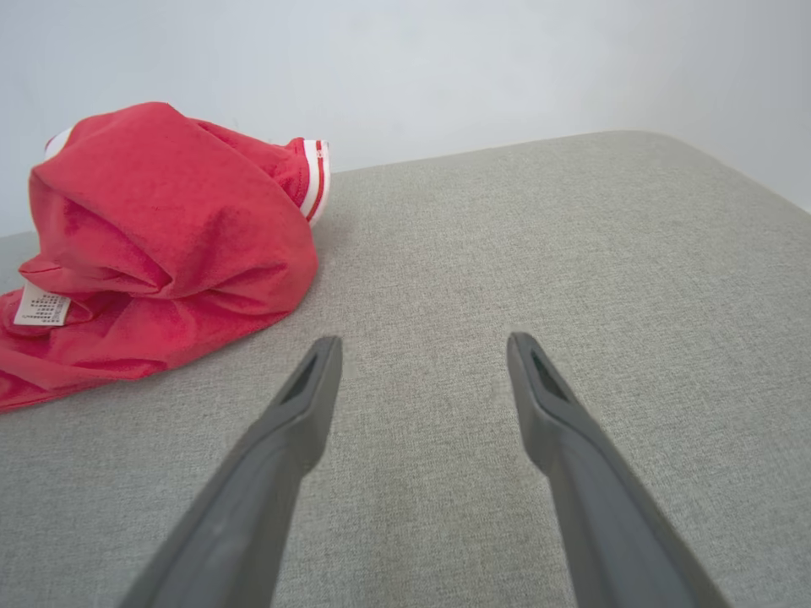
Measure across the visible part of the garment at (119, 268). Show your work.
Actual size ≈ 13.9 cm
Endpoints: (83, 119), (146, 375)
Apparent size = √((146 − 83)² + (375 − 119)²) = 264 px
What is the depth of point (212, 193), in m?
0.206
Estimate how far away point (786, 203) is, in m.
0.332
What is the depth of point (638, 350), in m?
0.223
